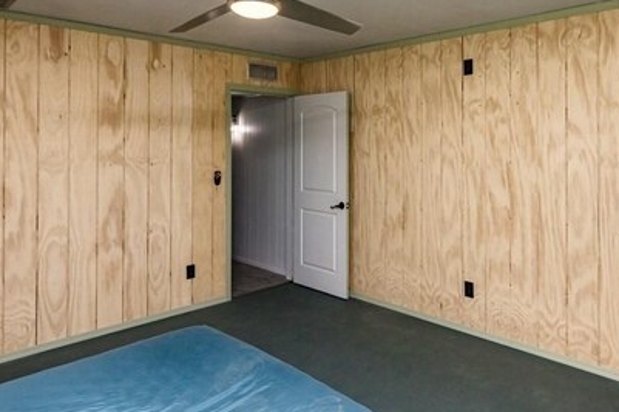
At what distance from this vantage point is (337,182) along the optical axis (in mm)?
4838

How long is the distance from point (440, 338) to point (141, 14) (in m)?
3.36

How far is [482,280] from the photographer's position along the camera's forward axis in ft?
12.5

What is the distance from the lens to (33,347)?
3.74 metres

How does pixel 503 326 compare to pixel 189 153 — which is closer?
pixel 503 326

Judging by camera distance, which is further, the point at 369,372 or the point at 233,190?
the point at 233,190

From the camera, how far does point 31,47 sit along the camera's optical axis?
362 cm

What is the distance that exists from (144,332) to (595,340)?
3.42 m

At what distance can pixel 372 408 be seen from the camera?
9.35 feet

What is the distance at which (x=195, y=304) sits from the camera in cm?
464

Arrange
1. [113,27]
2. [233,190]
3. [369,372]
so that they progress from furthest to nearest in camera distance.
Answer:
1. [233,190]
2. [113,27]
3. [369,372]

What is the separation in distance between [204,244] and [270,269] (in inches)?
57.7

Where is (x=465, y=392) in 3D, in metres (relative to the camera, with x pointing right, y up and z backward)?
(0.98, -1.16, -2.98)

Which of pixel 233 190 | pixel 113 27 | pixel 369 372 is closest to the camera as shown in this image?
pixel 369 372

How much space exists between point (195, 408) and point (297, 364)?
1481mm

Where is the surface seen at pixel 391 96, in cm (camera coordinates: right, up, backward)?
(77, 103, -442)

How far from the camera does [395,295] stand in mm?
4514

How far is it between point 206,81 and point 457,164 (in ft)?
8.00

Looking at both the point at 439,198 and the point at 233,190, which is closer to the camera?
the point at 439,198

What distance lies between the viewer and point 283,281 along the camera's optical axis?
5.55 m

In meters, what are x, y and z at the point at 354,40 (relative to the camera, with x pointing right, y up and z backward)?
(0.42, 1.51, -4.33)

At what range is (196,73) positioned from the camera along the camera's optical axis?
14.8ft

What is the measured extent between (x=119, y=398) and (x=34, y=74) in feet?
8.61
